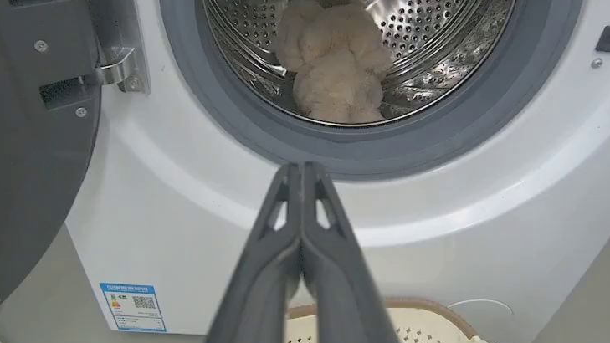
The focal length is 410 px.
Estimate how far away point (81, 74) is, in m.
0.30
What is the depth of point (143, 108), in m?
0.39
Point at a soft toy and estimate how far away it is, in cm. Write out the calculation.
Pixel: (328, 42)
Edges: (276, 55), (388, 69)
Size in the image = sqrt((388 - 276)^2 + (69 - 55)^2) = 113 px
Real size ≈ 18.0 cm
Distance from the camera = focal length * real size / size in the image = 410 * 18.0 / 113 = 65.3 cm
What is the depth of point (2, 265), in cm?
32.2
